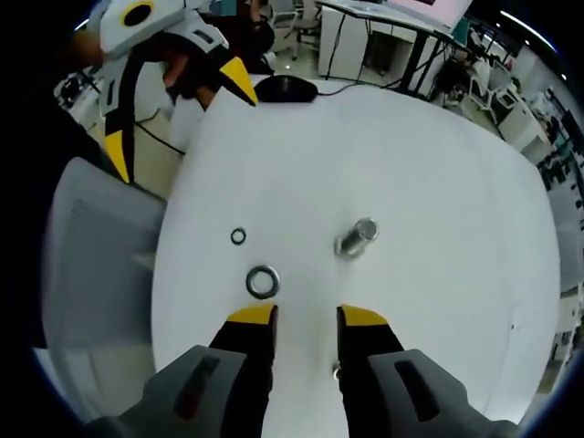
> Not the length, the width: how wide is the small washer at column 262, row 296?
Approximately 1.4 in.
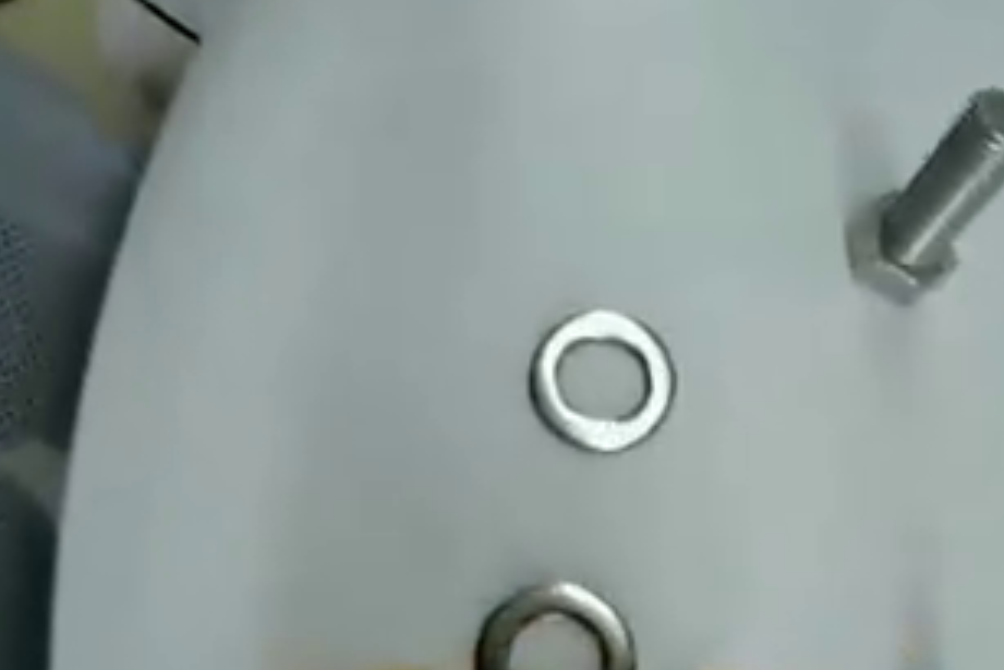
> Not the length, the width: how wide is the smaller silver washer at column 616, row 328?
Approximately 1.4 in.
